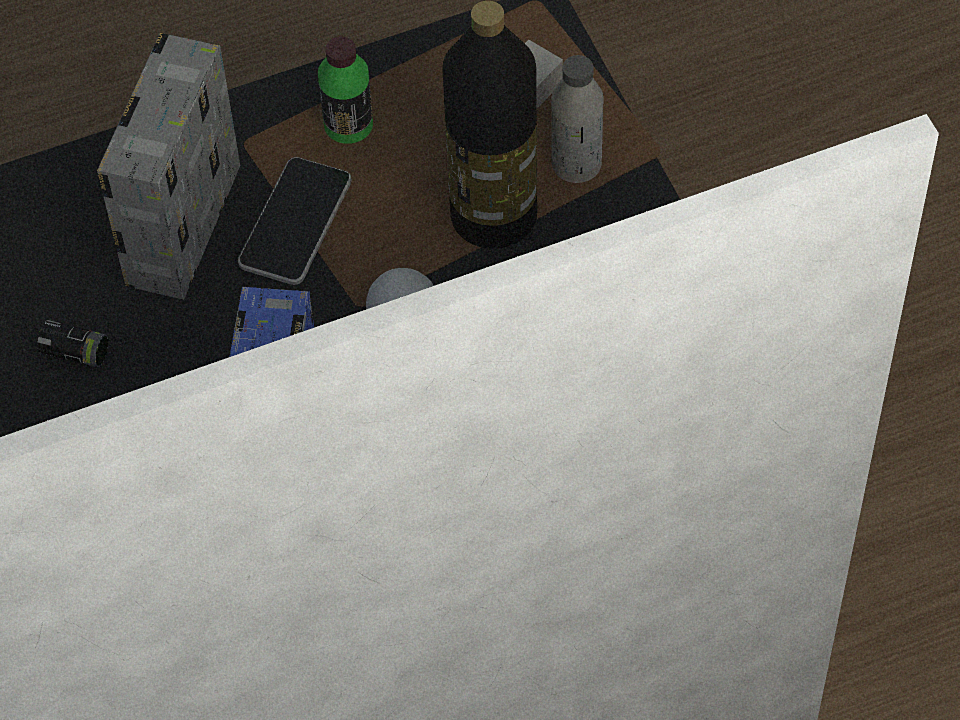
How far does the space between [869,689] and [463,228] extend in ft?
3.37

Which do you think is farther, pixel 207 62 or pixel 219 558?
pixel 207 62

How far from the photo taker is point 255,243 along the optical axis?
2.60 m

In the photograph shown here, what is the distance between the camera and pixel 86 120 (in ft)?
12.51

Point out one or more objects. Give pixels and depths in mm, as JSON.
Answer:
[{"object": "battery", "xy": [72, 343], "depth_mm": 2514}]

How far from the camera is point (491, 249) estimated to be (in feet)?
8.53

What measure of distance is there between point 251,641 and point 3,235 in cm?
64.1

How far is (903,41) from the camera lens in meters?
3.86

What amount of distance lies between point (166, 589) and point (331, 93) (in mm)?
721

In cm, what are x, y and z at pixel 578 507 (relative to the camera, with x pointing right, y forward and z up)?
(8.4, 221.7, -12.6)

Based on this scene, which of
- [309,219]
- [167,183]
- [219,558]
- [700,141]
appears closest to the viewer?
[219,558]

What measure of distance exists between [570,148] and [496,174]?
0.13 m

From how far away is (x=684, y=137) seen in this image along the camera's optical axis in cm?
377.0

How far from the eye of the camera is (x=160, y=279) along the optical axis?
255.6cm

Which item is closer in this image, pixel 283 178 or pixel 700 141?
pixel 283 178

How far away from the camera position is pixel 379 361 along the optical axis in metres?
1.91

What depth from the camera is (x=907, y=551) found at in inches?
133.74

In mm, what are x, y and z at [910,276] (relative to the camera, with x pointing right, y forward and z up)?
(603, 3630, 117)
